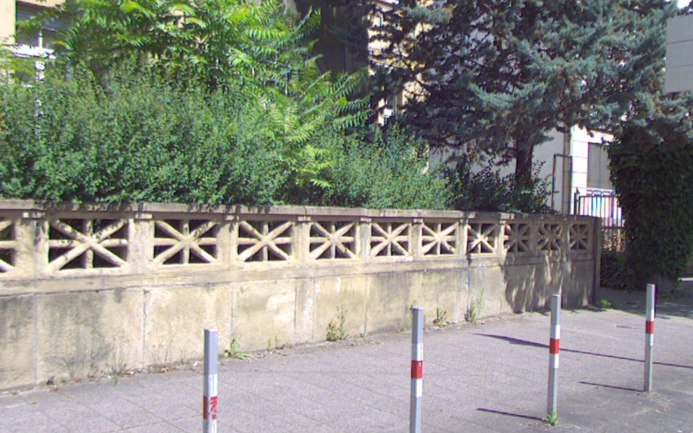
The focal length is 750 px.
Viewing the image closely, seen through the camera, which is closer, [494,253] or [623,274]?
[494,253]

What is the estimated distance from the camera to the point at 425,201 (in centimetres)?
946

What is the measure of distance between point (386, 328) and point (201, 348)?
2.54 meters

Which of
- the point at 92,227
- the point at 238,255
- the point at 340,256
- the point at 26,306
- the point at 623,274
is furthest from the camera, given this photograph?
the point at 623,274

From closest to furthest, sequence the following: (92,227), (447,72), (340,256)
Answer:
1. (92,227)
2. (340,256)
3. (447,72)

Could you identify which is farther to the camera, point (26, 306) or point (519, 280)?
point (519, 280)

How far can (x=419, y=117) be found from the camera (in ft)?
36.8

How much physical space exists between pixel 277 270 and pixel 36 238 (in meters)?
2.41

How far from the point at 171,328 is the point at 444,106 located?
5.78 m

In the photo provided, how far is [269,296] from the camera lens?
23.9 feet

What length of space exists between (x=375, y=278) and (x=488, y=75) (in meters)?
4.92

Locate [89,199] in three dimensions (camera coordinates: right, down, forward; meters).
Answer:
(-2.04, -0.13, 5.93)

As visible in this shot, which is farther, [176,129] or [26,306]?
[176,129]

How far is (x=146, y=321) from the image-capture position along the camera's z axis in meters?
6.31

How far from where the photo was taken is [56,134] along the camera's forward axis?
5799mm

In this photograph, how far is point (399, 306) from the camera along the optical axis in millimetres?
8686

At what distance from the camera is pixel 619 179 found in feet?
48.7

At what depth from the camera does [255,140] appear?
7.12m

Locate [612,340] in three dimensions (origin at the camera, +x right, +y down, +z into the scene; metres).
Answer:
(3.07, 1.38, 8.70)

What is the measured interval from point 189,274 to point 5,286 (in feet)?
5.21

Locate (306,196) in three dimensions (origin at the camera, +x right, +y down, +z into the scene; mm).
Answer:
(-454, -212, 8475)

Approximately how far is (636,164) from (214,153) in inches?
390

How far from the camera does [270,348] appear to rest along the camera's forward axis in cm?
725
